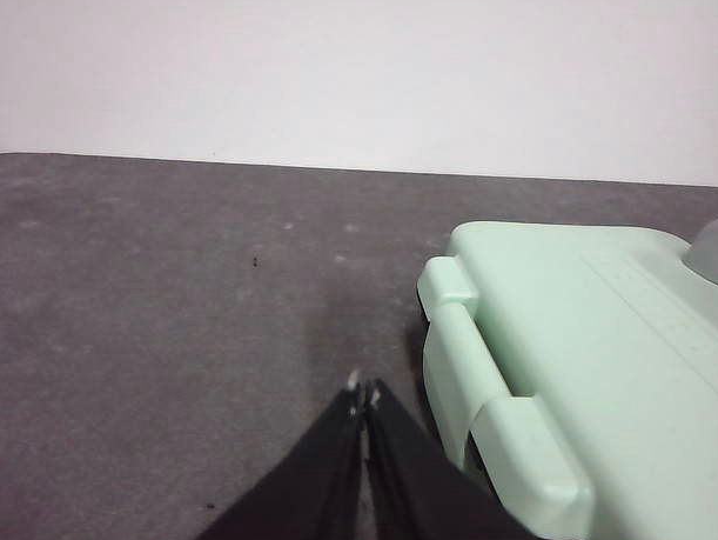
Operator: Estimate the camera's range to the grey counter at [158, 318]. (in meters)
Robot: 0.378m.
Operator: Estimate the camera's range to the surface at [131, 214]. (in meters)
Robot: 0.529m.
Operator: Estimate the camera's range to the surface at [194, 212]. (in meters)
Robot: 0.548m.
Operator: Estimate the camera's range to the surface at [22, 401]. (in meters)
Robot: 0.300m.
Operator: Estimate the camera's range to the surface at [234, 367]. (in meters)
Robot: 0.339m.
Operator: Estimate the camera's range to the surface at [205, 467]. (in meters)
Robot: 0.271m.
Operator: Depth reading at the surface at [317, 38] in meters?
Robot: 0.638m.
